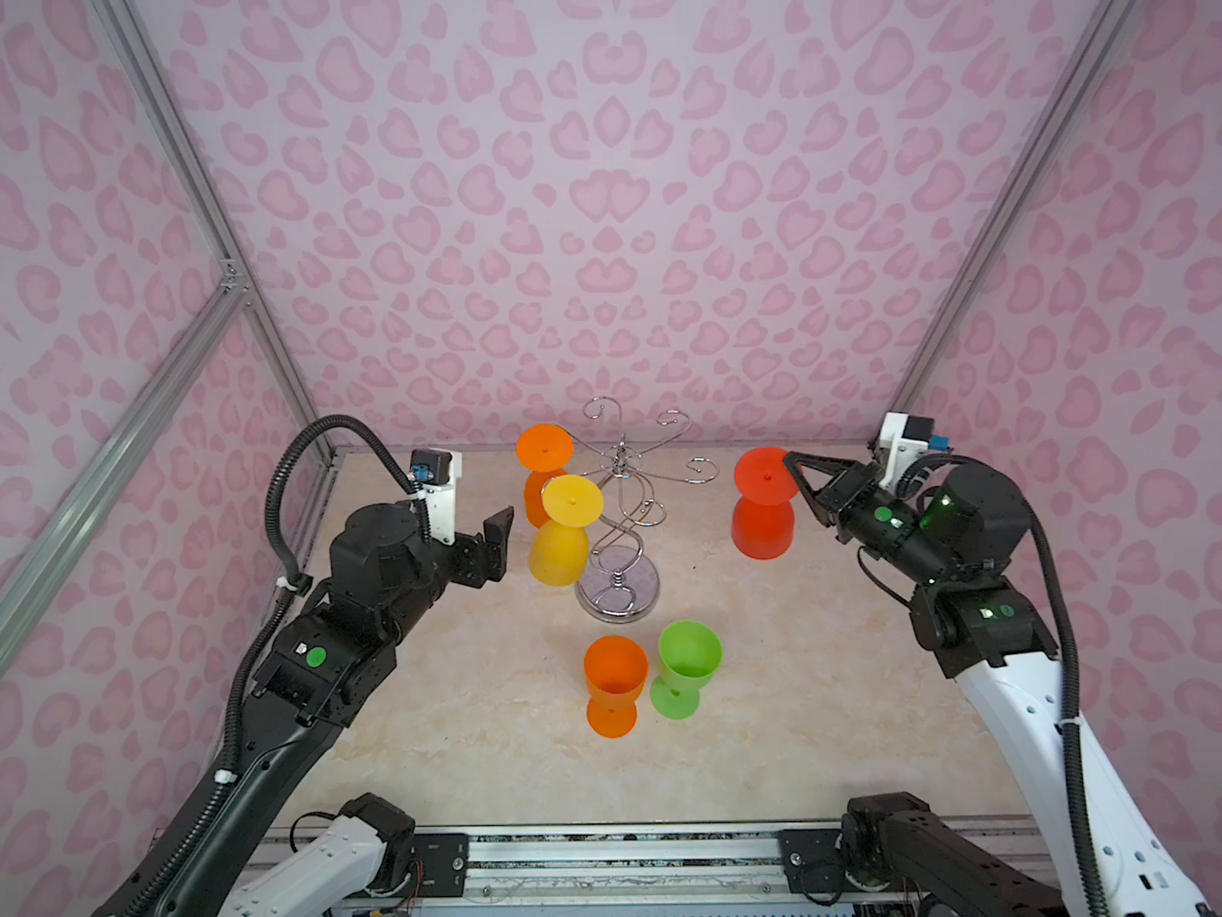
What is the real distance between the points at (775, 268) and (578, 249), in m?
0.330
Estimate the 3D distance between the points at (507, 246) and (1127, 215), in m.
0.827
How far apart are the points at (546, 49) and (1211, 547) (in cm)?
97.9
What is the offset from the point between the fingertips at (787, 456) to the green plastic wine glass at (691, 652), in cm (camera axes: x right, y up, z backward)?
-7.7, -26.7, -15.9
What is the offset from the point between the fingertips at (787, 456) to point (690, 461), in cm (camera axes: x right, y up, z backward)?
-9.4, -0.1, -7.8
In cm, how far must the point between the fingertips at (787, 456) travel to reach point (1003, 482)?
21.2
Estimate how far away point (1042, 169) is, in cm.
82.0
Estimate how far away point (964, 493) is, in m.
0.487
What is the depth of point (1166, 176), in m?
0.669
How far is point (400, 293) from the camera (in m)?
0.998
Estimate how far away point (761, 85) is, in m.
0.785
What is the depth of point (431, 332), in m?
1.058
